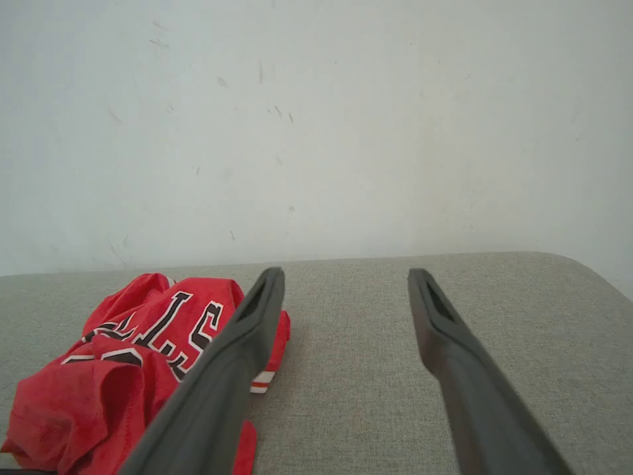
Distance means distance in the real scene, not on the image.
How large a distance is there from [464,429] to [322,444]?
0.669 feet

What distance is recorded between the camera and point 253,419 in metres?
0.253

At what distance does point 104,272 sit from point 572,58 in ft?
2.595

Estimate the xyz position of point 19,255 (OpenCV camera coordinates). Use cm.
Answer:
(-65.7, 4.0, 76.0)

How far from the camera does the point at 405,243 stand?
59.5 cm

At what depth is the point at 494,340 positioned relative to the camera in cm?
29.4

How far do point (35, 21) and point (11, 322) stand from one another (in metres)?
0.459

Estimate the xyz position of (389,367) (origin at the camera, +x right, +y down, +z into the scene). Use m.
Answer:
(0.063, 0.114, 0.280)

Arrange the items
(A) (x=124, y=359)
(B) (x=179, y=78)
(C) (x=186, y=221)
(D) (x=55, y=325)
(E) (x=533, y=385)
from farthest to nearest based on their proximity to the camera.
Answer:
(C) (x=186, y=221) > (B) (x=179, y=78) > (D) (x=55, y=325) > (E) (x=533, y=385) > (A) (x=124, y=359)

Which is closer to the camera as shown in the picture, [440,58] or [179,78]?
[440,58]

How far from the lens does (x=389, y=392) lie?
0.848 ft

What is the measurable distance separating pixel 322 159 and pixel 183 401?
50.8 cm

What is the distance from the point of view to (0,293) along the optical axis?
1.741 feet

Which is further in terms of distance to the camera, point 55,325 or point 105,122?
point 105,122

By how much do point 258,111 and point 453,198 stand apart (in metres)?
0.354

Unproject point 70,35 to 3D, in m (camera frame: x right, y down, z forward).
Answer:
(-0.384, -0.315, 0.523)

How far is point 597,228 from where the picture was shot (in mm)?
521

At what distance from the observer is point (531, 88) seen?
0.443m

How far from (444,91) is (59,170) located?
698 millimetres

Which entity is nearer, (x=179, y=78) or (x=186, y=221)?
(x=179, y=78)

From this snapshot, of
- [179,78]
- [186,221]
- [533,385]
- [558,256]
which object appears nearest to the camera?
[533,385]

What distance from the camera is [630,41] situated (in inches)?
15.38

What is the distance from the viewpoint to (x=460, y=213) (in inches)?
21.63
